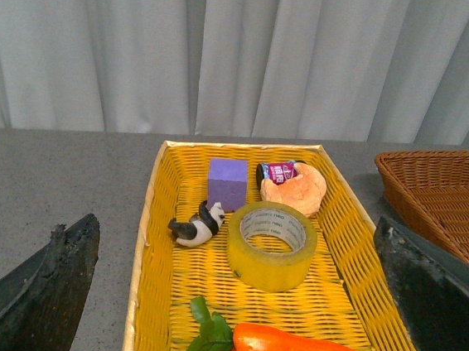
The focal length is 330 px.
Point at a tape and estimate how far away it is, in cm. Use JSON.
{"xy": [267, 271], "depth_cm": 37.3}
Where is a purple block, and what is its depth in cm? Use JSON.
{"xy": [229, 173], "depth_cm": 48.7}
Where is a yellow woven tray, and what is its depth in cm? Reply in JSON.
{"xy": [359, 318], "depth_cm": 37.0}
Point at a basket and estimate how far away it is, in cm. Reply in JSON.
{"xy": [425, 181], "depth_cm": 58.0}
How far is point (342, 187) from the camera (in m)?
0.48
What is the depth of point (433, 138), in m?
0.75
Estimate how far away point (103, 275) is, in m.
0.41
